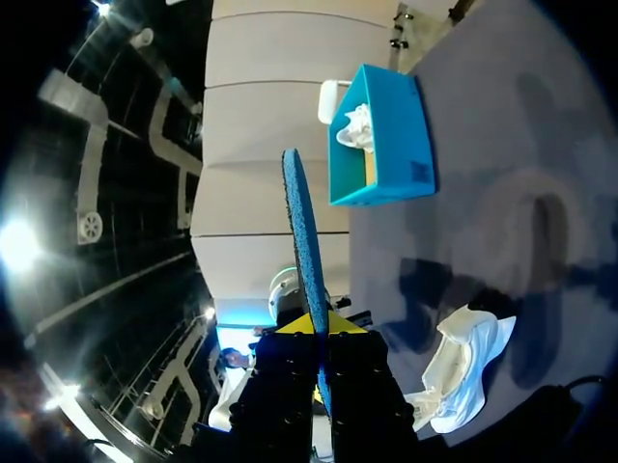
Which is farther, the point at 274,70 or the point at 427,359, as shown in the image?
the point at 274,70

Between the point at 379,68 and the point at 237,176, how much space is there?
5.452ft

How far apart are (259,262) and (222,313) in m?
0.82

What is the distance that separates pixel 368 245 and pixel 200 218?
1.47 meters

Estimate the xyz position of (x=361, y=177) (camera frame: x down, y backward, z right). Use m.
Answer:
(-0.216, -0.711, 0.142)

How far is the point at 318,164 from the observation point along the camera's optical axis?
1.86 m

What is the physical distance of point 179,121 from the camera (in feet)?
11.98

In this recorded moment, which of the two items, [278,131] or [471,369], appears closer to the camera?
[471,369]

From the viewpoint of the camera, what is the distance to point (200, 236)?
58.52 inches

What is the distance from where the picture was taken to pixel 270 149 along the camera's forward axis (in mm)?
1743

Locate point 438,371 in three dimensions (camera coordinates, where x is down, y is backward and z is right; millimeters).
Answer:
(215, -231, 185)

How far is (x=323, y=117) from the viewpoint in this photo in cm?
161.7

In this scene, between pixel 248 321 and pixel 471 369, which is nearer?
pixel 471 369

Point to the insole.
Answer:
(304, 232)

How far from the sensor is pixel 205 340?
472.3 centimetres

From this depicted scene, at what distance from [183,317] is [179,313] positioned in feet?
0.78

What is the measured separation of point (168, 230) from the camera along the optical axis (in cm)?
395.9

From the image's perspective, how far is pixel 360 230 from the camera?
0.81 meters
